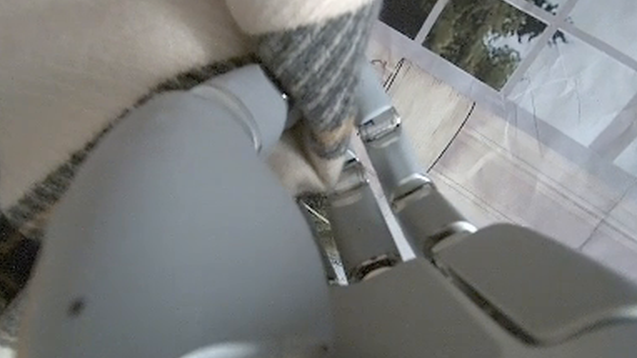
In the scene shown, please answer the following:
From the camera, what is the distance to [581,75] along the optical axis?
48.1 centimetres

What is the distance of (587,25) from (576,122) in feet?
0.325

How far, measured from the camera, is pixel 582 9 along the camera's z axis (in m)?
0.470

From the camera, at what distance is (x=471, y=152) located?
1.725 ft

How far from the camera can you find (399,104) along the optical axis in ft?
1.760

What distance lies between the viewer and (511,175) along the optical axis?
519 millimetres

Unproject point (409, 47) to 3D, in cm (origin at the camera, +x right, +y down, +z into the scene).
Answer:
(11.6, -15.9, 52.1)

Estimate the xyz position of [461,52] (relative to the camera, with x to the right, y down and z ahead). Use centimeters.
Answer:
(17.7, -14.6, 50.7)

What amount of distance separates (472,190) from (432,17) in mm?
216

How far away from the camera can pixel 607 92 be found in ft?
1.569

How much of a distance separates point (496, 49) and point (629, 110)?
0.157m

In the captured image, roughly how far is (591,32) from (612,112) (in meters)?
0.088

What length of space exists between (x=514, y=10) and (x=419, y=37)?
0.349ft

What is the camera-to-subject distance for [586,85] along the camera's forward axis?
1.581 feet

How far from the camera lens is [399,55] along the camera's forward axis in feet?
1.726

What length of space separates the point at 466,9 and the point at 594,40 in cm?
14.1

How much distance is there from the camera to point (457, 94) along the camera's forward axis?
1.695 ft

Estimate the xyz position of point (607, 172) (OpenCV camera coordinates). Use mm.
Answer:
(342, -5, 493)
